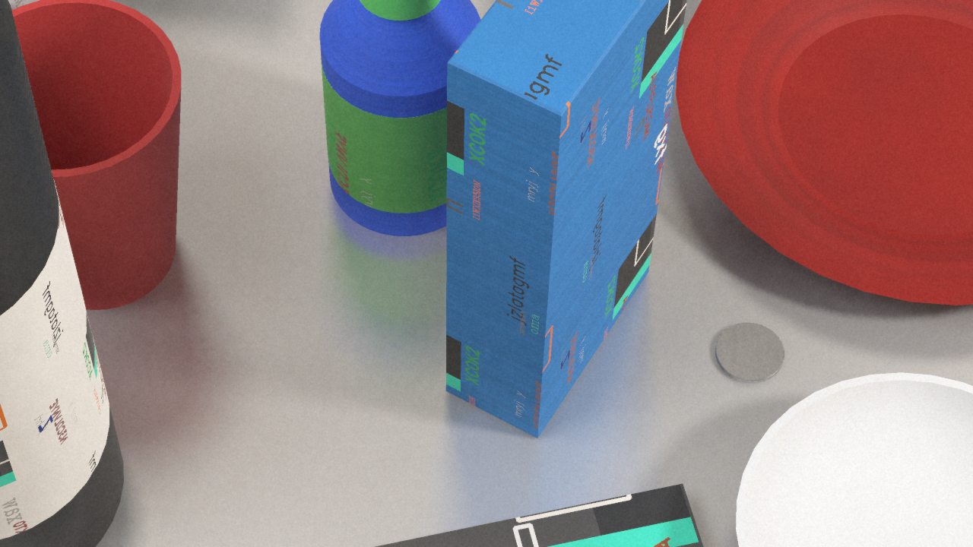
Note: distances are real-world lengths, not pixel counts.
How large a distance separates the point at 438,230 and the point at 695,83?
4.53 inches

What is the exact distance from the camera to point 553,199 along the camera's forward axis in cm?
64.8

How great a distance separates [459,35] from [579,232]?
0.098 meters

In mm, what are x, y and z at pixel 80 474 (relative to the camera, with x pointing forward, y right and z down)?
(702, -131, 65)

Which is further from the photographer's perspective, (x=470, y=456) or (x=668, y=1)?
(x=470, y=456)

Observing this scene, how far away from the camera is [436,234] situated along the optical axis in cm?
81.5

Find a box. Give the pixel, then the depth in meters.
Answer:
[551, 191], 0.645 meters

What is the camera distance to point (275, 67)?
859mm

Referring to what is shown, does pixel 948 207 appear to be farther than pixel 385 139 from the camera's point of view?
Yes

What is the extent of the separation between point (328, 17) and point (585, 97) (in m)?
0.160

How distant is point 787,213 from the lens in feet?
2.649

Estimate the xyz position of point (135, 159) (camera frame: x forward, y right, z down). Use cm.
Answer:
(71.6, -11.5, -3.8)

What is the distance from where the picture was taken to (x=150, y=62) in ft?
2.477

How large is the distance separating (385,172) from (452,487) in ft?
0.383

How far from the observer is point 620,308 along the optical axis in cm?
79.2

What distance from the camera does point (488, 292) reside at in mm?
709

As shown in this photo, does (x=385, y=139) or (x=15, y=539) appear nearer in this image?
(x=15, y=539)

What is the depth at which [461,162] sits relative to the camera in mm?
659
